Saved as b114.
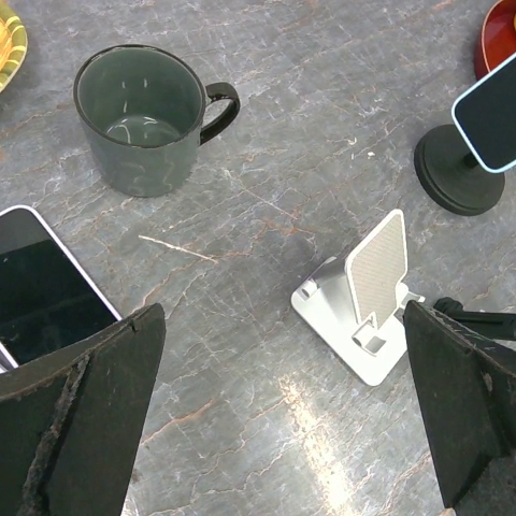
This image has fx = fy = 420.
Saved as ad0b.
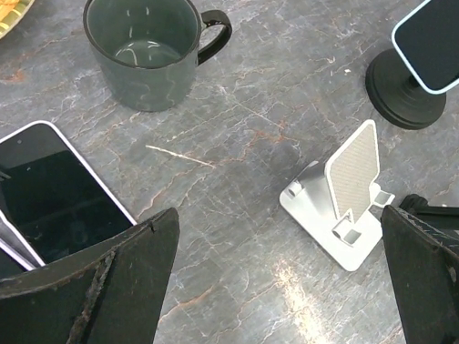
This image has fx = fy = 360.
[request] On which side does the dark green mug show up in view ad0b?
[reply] left
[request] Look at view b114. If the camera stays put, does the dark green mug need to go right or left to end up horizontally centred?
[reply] right
